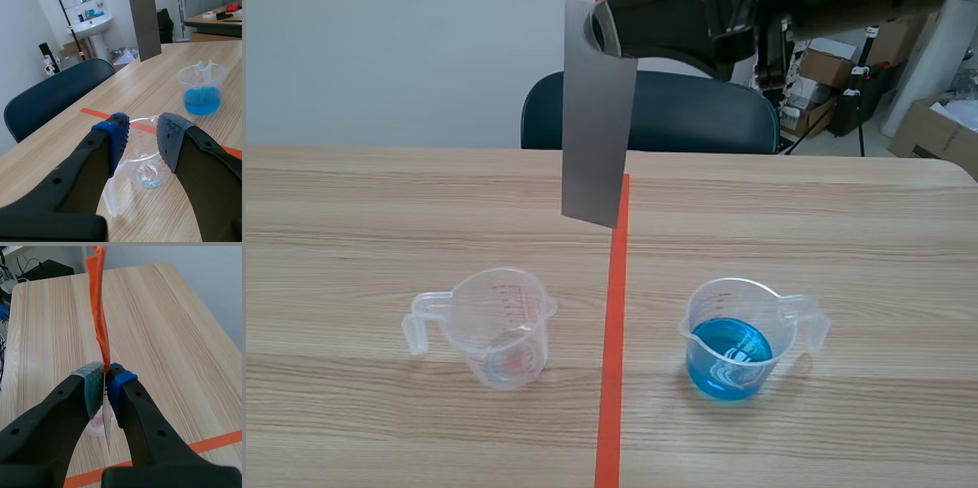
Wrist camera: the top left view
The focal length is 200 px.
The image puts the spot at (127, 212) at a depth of 30.3 cm.
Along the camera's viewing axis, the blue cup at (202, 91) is 38.3 cm out.
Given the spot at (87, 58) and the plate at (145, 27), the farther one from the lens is the spot at (87, 58).
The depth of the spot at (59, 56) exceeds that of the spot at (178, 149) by 223.4 cm.
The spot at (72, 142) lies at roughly 49.5 cm from the camera.
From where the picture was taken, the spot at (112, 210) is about 29.9 cm away.
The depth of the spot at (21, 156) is 50.7 cm.
